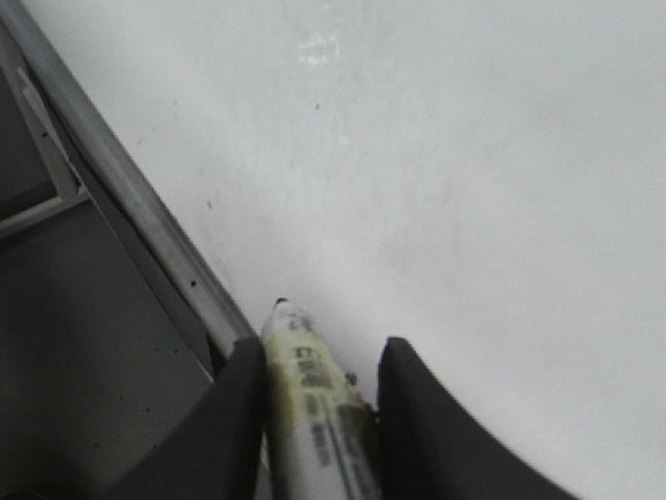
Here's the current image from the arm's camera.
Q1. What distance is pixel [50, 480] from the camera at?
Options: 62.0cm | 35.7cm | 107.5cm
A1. 107.5cm

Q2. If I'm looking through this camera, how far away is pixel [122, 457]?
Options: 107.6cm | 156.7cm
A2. 107.6cm

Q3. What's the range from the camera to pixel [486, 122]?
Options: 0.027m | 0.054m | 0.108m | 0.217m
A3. 0.217m

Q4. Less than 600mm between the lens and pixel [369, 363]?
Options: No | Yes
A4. Yes

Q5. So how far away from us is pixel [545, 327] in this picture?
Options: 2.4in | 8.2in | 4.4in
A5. 8.2in

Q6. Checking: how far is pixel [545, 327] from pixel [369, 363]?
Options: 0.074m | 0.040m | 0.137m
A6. 0.074m

